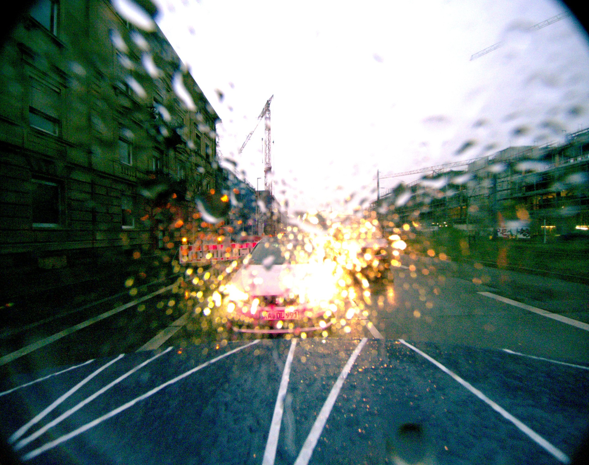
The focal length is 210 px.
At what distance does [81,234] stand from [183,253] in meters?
4.16

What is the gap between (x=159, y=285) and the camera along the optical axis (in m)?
7.06

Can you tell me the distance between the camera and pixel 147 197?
42.2 ft

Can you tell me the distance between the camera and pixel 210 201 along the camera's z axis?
2273 cm

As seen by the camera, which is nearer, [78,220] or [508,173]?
[78,220]

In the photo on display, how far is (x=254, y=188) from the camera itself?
1508 inches

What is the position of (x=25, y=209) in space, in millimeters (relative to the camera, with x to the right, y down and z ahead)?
(-9420, -872, 7203)

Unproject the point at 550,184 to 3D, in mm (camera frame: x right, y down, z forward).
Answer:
(54764, -10810, 44361)

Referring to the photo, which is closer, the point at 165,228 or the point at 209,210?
the point at 165,228

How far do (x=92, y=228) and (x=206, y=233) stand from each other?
11846 millimetres

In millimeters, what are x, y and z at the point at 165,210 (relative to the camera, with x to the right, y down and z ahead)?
(-9519, -1792, 15195)

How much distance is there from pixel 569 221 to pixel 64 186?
64842 mm

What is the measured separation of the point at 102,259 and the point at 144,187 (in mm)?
4810

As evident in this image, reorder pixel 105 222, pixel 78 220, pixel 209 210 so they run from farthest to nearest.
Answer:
pixel 209 210 > pixel 105 222 > pixel 78 220

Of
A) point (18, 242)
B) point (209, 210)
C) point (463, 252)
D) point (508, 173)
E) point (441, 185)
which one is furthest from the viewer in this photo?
point (441, 185)

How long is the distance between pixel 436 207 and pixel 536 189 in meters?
29.6

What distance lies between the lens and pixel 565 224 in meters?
34.3

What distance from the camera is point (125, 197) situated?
11.6 meters

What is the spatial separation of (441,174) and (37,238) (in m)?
83.2

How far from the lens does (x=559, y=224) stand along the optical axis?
35.2m

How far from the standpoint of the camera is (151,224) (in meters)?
14.3

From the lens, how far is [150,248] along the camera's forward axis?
1310cm

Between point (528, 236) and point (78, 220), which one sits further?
point (528, 236)
